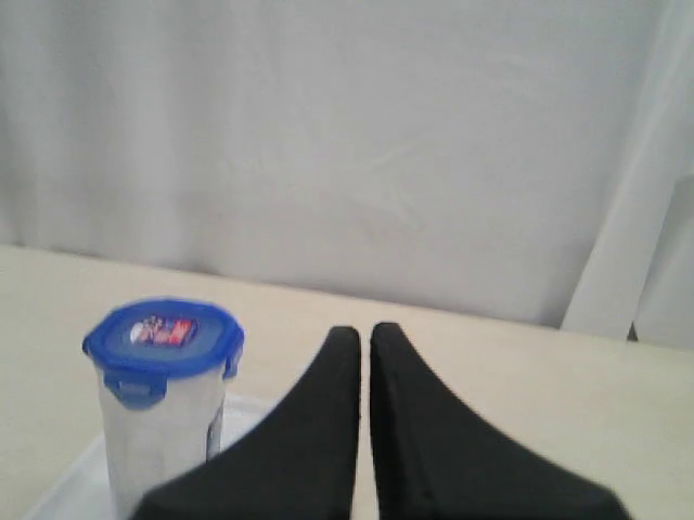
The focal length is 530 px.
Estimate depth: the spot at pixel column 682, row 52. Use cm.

Around 58.8 cm.

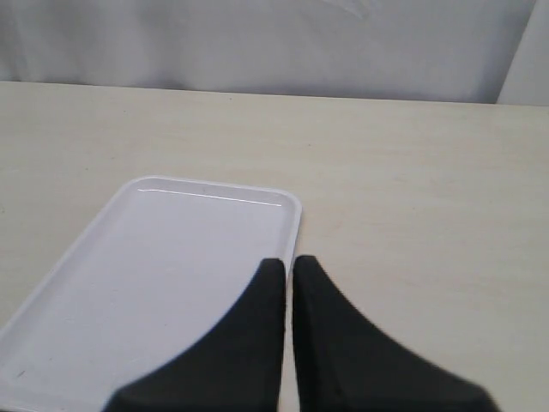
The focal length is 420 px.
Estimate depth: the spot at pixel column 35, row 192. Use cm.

Around 45.4 cm.

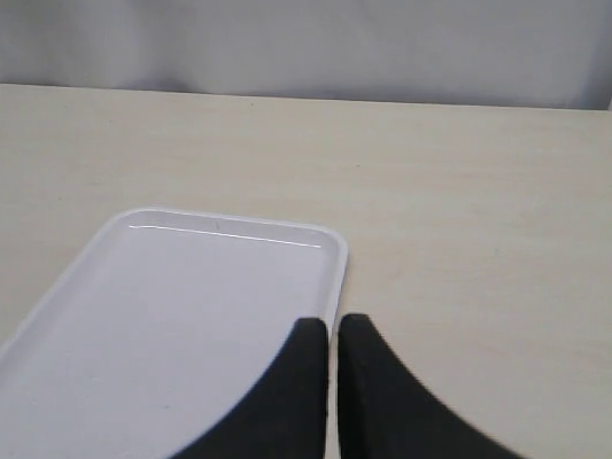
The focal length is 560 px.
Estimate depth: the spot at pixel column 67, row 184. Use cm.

Around 51.4 cm.

